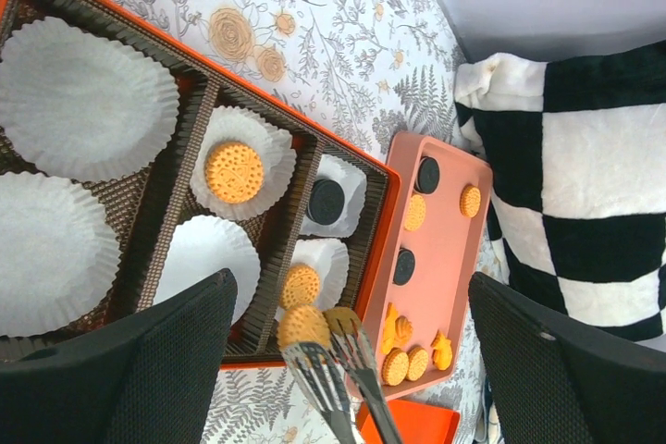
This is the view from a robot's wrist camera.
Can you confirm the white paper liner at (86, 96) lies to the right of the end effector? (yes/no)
no
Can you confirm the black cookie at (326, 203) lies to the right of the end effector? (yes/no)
no
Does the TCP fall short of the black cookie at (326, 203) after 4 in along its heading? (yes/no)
yes
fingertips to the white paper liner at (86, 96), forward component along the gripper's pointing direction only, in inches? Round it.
5 in
